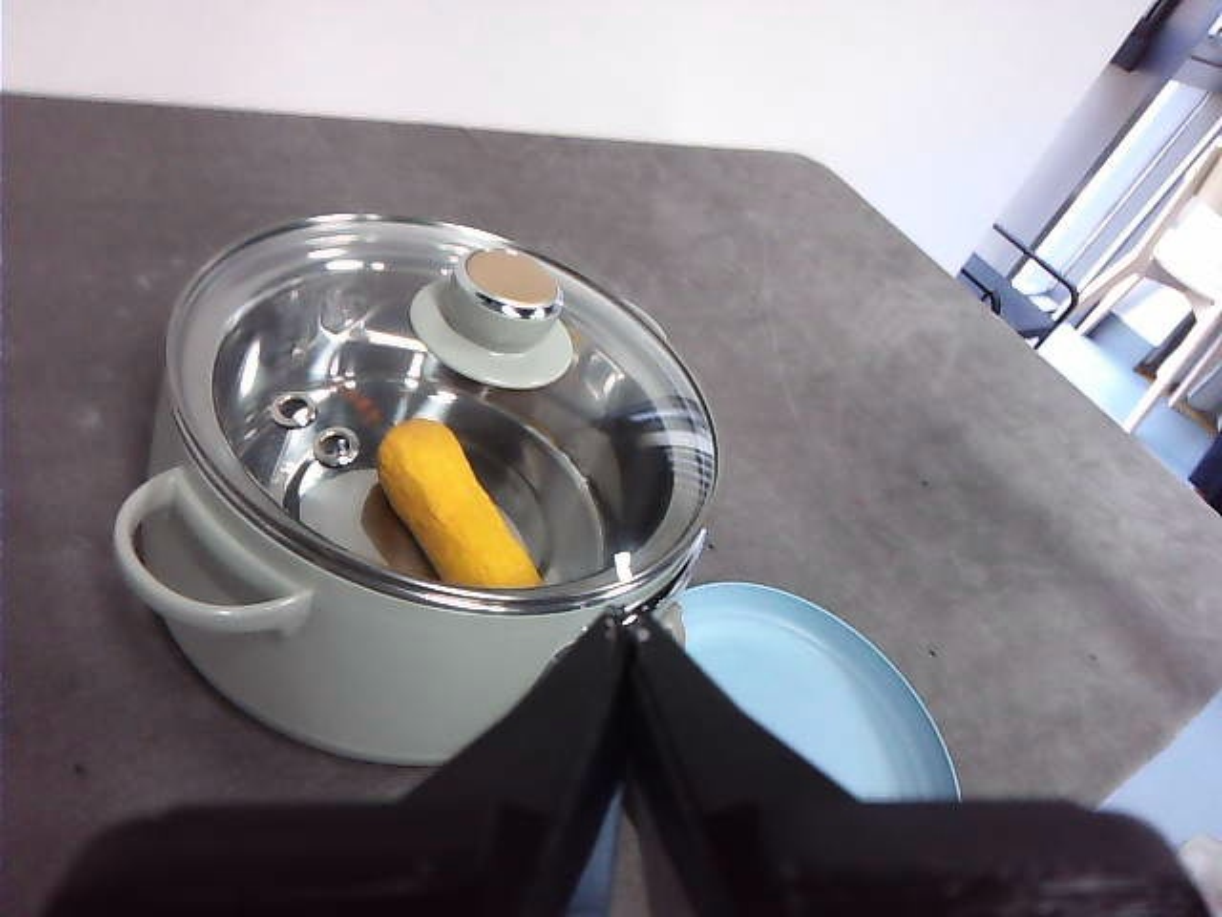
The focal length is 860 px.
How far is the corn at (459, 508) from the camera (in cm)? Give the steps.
Actual size ~ 4.0 cm
Endpoints: (415, 538), (487, 491)
Size in pixels = sqrt((487 - 415)**2 + (538 - 491)**2) = 86 px
Depth = focal length * actual size / size in pixels = 860 * 4.0 / 86 = 40.0 cm
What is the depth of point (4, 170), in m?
0.580
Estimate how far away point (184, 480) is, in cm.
31.3
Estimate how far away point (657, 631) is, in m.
0.123
